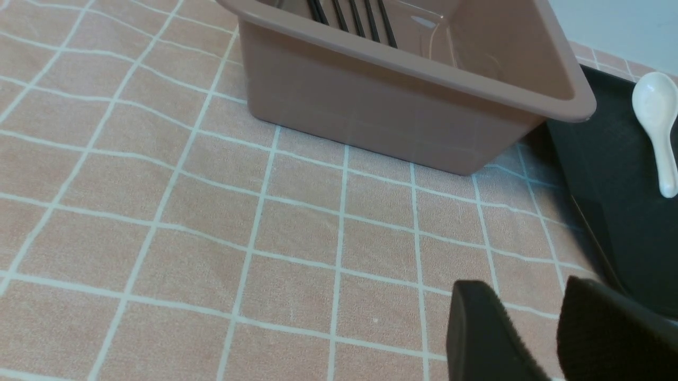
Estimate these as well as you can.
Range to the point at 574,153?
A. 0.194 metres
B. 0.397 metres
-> B
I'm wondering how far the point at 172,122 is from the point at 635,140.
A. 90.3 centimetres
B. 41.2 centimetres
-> B
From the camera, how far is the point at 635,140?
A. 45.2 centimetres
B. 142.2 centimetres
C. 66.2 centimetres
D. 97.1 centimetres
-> A
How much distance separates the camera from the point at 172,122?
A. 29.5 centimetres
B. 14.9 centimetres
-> A
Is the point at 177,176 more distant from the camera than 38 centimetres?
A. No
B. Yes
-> A
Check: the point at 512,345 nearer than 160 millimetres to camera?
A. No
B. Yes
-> B
